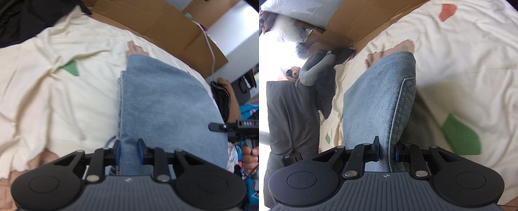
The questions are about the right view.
* **distance camera to the point at (395, 65):** 5.2 inches
* **lens-to-dark grey garment seen at (291, 117) distance:** 22.7 inches
* **camera-to-grey sleeve seen at (314, 73) distance:** 21.3 inches
* **3D dist the dark grey garment seen at (291, 117) to the grey sleeve seen at (314, 73):** 12.5 inches
* **measured depth of the point at (388, 99):** 4.6 inches
* **camera-to-point at (311, 114) distance:** 25.5 inches
* **distance camera to the point at (452, 35):** 7.3 inches
* **deeper of the point at (407, 200) and the point at (383, 127):** the point at (383, 127)
